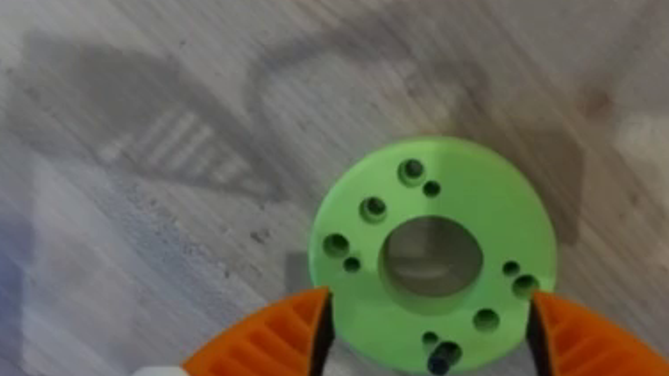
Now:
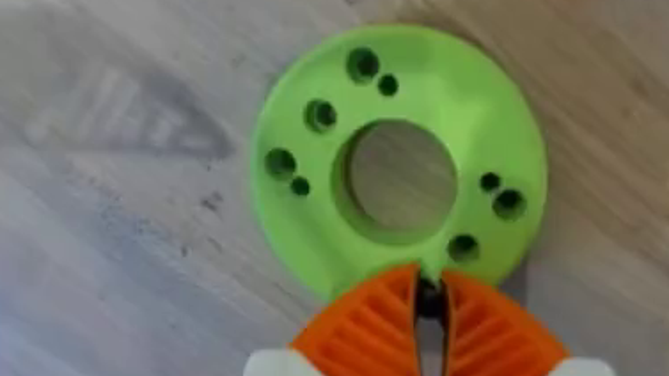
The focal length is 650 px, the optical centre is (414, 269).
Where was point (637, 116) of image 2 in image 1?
[630, 221]
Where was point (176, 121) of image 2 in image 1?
[241, 165]
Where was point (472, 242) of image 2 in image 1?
[492, 314]
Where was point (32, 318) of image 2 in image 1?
[74, 313]
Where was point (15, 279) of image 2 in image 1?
[63, 277]
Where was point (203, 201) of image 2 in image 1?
[252, 234]
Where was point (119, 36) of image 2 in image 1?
[201, 84]
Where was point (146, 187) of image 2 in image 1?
[203, 215]
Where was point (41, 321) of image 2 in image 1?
[82, 317]
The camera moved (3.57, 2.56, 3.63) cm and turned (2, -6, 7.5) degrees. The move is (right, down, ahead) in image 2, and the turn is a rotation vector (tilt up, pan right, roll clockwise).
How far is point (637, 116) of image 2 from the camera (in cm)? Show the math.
Match in image 1: (630, 221)
Lens distortion: small
Corrected for the turn = (630, 221) rotated by (-2, 6, -7.5) degrees = (701, 209)
Disparity in y = 209 - 116 = 93 px
Pixels from centre = 209 - 269 = -60 px
Depth = (focal length * move down - pixels from centre * move ahead) / disparity = (650 * 2.56 - (-60) * 3.63) / 93 = (1664 - (-217.8)) / 93 = 1881.8 / 93 = 20.2 cm
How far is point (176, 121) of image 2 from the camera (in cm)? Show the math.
Match in image 1: (241, 165)
Lens distortion: small
Corrected for the turn = (241, 165) rotated by (-2, 6, -7.5) degrees = (302, 209)
Disparity in x = 302 - 176 = 126 px
Pixels from centre = 302 - 414 = -112 px
Depth = (focal length * move right - pixels from centre * move ahead) / disparity = (650 * 3.57 - (-112) * 3.63) / 126 = (2320.5 - (-406.56)) / 126 = 2727.06 / 126 = 21.6 cm
